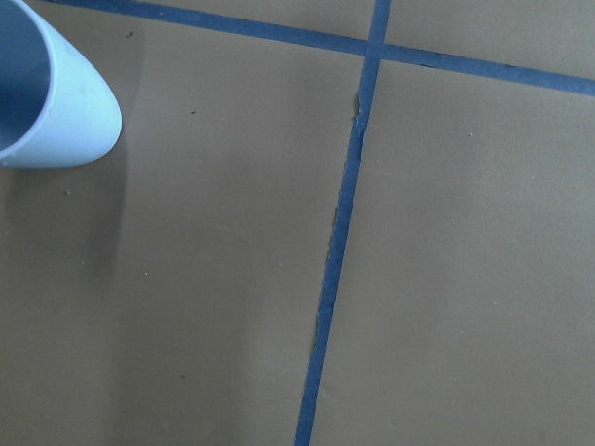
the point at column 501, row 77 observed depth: 29.3 centimetres
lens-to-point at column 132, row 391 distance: 30.6 centimetres
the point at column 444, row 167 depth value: 29.7 centimetres
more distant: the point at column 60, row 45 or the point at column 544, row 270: the point at column 544, row 270
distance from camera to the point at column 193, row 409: 30.6 centimetres
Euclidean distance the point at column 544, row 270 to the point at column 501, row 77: 13.0 centimetres
